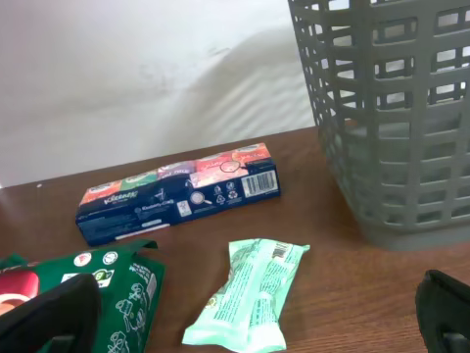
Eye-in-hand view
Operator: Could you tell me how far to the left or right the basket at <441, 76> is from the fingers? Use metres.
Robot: right 0.115
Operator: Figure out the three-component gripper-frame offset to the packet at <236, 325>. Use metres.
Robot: left 0.021, down 0.141, forward 0.102
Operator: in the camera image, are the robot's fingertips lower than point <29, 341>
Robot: no
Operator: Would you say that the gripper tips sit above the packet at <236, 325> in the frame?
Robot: yes
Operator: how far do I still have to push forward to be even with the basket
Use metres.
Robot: 0.142
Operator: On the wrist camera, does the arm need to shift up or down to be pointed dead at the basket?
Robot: up
